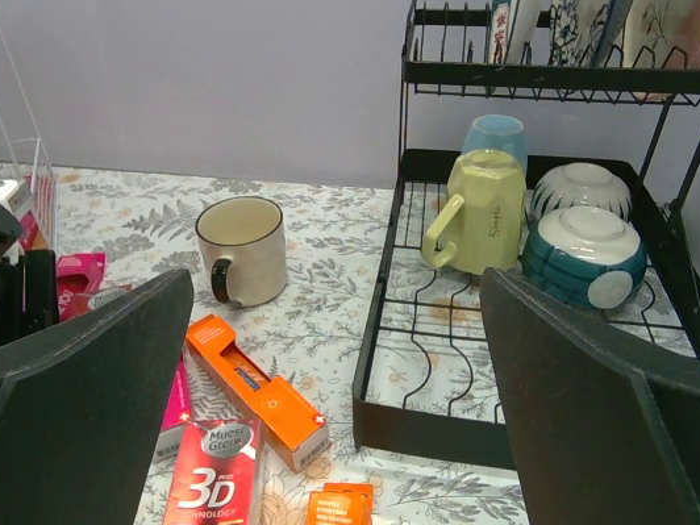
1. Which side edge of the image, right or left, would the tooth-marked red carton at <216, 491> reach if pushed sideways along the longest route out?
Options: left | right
right
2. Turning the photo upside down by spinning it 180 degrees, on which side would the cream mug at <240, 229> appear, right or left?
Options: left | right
right
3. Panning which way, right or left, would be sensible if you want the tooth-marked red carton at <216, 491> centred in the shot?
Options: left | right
left
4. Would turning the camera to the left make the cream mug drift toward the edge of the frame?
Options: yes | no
no
